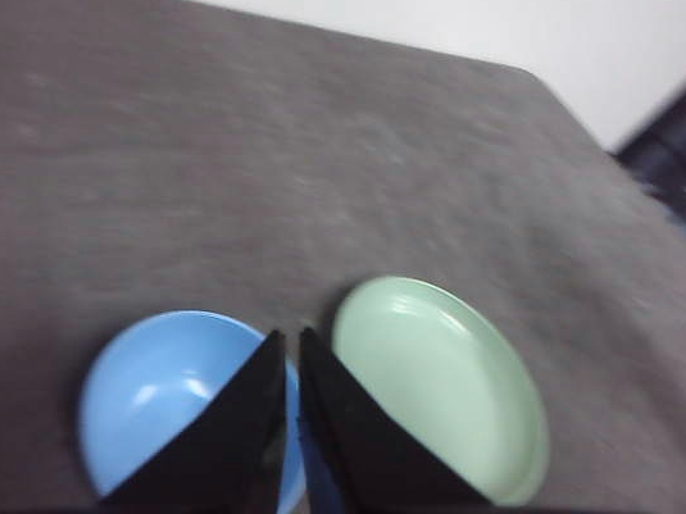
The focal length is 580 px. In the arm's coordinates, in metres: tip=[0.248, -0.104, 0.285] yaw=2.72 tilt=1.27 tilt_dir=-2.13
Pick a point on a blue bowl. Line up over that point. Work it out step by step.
Blue bowl: pixel (157, 376)
Spot straight below the gripper: below the image
Error right in the image ≈ 0.006 m
Error up in the image ≈ 0.146 m
Image right, in the arm's axes = (cos(yaw), sin(yaw)) = (cos(2.72), sin(2.72)) = (-0.912, 0.409)
Image up, in the arm's axes = (-sin(yaw), cos(yaw)) = (-0.409, -0.912)
Move = error right × image right + error up × image up = 0.006 × (-0.912, 0.409) + 0.146 × (-0.409, -0.912) = (-0.065, -0.131) m
New position = tip + move = (0.248, -0.104) + (-0.065, -0.131) = (0.183, -0.235) m
Distance to move = √((-0.065)² + (-0.131)²) = 0.146 m
Lined up before moving (within 0.02 m)? 0.146 ≥ 0.02, so no
